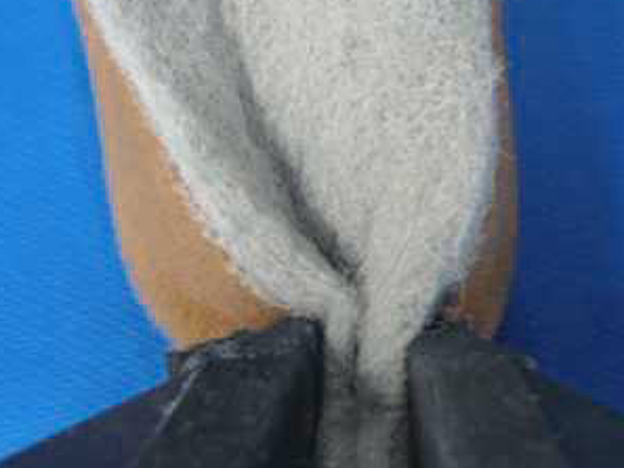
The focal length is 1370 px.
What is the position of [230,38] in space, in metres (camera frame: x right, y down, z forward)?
(-0.010, -0.023, 0.163)

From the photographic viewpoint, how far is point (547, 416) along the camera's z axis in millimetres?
103

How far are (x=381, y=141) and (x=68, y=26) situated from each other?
68mm

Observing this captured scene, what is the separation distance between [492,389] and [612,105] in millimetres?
97

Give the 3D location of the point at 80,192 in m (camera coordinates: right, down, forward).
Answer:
(-0.033, -0.006, 0.198)

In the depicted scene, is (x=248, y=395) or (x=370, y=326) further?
(x=370, y=326)

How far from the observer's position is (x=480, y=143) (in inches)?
6.05

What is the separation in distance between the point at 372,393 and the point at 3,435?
2.56 inches

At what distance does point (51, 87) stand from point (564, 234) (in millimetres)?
78

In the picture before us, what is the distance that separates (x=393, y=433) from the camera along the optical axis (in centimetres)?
14.7

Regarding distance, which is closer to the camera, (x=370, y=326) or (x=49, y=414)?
(x=370, y=326)

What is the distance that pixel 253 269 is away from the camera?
0.154 meters

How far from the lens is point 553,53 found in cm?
20.0

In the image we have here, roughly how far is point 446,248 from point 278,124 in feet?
0.088

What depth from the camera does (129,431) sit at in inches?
4.07

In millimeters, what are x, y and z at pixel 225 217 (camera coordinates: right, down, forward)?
(-10, -2, 154)

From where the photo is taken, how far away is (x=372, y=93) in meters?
0.159

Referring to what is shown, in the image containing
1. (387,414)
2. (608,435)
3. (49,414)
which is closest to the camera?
(608,435)

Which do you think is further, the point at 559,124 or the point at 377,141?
the point at 559,124

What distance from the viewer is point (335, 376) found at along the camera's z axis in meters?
0.150

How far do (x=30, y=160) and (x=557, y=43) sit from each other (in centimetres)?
7.9

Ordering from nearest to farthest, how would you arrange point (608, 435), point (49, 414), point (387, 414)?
point (608, 435) < point (387, 414) < point (49, 414)

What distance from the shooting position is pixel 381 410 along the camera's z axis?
147 millimetres
